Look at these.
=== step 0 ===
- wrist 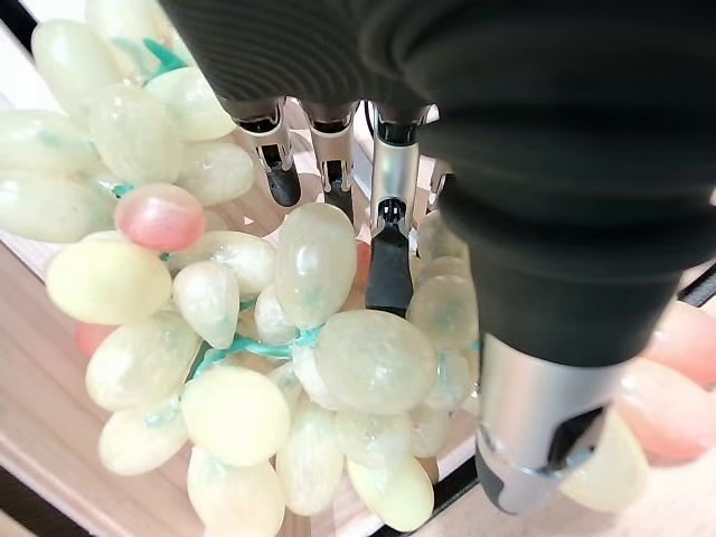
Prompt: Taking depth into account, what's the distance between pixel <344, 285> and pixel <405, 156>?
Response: 5.4 centimetres

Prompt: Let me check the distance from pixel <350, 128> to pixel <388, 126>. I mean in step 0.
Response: 1.7 centimetres

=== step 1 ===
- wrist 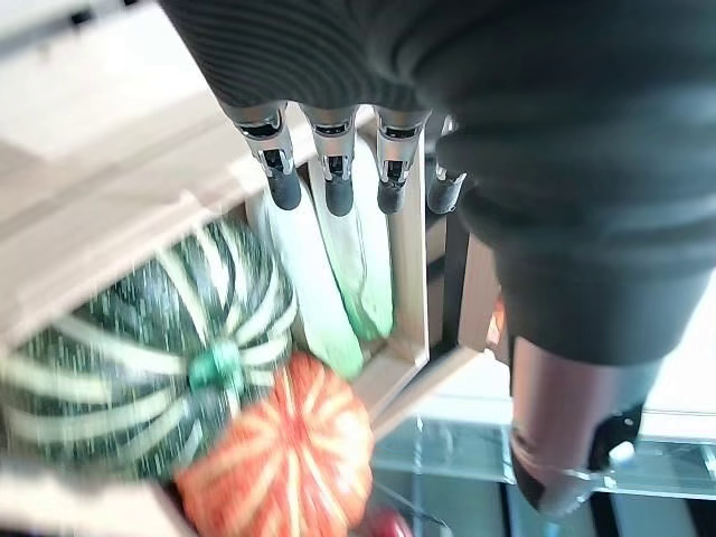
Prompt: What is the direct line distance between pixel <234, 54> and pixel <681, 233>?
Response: 8.0 centimetres

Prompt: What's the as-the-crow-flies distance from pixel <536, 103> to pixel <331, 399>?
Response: 37.4 centimetres

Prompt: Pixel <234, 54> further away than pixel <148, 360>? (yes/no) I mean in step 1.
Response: No

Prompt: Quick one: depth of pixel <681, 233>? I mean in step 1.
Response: 4.2 centimetres

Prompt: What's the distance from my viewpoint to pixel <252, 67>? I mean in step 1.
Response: 7.3 centimetres

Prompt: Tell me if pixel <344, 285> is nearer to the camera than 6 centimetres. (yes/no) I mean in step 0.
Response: No

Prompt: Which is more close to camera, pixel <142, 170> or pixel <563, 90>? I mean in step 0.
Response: Pixel <563, 90>

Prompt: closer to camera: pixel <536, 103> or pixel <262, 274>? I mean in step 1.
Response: Pixel <536, 103>

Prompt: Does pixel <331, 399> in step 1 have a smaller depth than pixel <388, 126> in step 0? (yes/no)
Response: No

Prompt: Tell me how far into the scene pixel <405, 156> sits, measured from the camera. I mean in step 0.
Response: 12.3 centimetres

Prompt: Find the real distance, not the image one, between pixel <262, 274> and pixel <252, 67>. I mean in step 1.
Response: 20.7 centimetres

